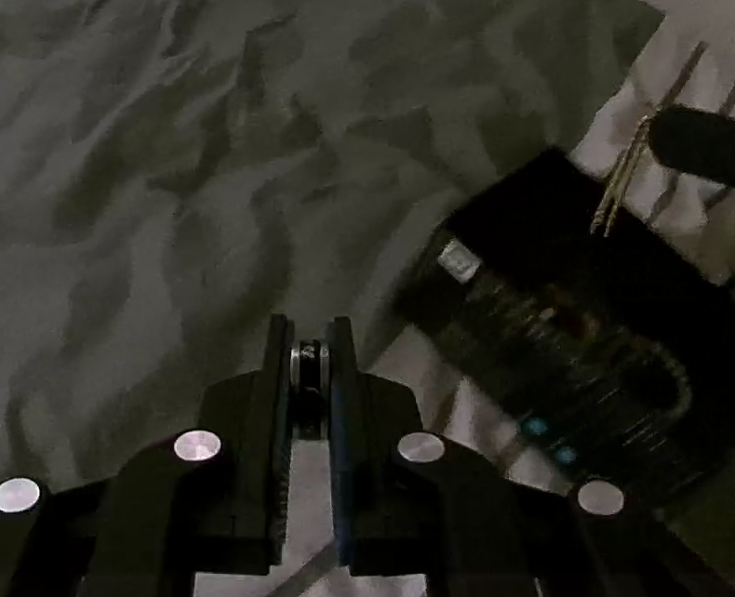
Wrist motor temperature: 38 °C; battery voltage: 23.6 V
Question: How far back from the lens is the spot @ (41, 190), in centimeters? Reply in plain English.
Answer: Depth: 31.0 centimetres.

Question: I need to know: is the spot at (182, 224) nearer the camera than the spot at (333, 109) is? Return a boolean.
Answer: true

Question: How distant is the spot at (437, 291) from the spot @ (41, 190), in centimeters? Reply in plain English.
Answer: About 24.5 centimetres.

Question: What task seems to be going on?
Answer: Gripping a small, dark object with metallic edges

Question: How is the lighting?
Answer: Dim and dark

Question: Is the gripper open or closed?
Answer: The gripper is nearly closed, with a narrow gap between its jaws.

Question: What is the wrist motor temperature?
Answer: 38 °C

